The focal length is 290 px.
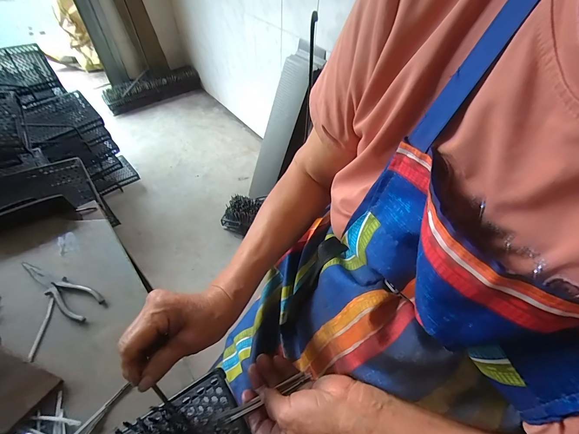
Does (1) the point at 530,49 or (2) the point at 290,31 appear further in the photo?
(2) the point at 290,31

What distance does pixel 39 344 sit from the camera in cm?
44.0

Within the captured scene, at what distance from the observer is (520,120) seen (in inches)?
5.87

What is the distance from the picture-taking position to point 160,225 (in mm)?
1216

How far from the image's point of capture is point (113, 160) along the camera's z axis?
123.5cm

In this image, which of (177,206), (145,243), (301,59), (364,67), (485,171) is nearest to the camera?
(485,171)

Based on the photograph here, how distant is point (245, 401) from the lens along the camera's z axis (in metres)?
0.33

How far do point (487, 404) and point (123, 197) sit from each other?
141.4 cm

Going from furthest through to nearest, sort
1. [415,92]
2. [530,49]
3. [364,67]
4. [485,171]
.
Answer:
[364,67], [415,92], [485,171], [530,49]

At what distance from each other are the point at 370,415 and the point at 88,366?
1.368 feet

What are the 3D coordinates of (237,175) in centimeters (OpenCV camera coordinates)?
(-25.9, -20.5, 141.5)

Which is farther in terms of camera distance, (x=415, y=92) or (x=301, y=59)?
(x=301, y=59)

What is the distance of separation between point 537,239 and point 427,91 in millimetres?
116

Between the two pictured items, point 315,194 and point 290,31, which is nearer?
point 315,194

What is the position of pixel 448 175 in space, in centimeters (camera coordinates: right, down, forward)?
(11.0, -2.8, 19.8)

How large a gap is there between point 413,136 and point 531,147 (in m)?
0.07

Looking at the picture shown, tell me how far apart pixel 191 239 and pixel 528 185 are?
1.17 m

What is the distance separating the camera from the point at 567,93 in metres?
0.13

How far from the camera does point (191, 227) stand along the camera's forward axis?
4.031 ft

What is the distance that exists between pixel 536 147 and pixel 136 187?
1460 mm

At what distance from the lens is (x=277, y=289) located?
45.3cm

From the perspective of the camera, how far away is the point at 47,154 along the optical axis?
97.9cm

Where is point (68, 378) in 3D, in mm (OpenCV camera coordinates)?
(-321, 234, 415)
